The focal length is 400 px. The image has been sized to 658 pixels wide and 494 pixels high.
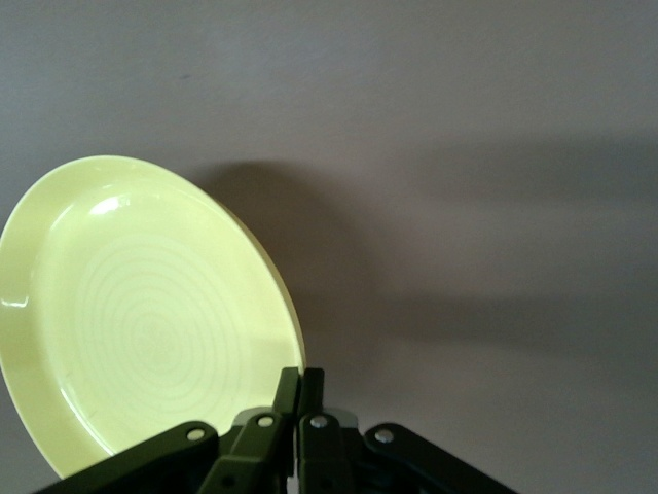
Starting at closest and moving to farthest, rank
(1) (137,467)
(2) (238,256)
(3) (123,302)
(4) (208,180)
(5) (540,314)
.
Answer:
(1) (137,467), (2) (238,256), (3) (123,302), (5) (540,314), (4) (208,180)

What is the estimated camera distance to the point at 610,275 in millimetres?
207

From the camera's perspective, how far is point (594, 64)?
182 millimetres

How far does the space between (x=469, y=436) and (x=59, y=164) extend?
0.326 meters

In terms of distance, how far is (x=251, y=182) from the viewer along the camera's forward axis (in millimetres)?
238

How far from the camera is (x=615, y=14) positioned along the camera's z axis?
0.573ft

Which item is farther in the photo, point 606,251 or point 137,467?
point 606,251

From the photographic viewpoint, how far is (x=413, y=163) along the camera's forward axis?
21.3 centimetres

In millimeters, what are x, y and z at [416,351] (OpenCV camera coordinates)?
(52, 63, 245)

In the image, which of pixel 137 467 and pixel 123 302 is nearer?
pixel 137 467

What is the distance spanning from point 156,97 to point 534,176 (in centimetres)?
21.7

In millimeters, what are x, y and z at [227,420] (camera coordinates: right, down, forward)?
(-50, 82, 190)

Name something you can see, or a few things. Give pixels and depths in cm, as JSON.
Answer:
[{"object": "yellow plate", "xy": [144, 319], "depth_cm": 19.7}]

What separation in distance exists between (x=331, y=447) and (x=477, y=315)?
151 mm

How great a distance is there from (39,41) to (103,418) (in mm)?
228

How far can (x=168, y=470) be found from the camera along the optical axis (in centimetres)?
9.7

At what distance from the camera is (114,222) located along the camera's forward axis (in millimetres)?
188

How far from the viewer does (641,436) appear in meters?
0.228
